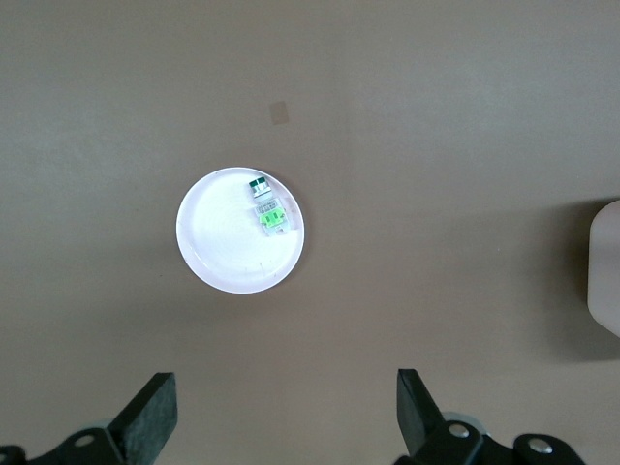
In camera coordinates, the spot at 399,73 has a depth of 516 mm.
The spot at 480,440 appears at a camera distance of 100 mm.
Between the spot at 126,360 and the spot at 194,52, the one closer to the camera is the spot at 194,52.
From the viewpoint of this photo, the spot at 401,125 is 529 mm away.
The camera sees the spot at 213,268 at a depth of 566 mm.
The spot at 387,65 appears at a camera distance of 515 mm.
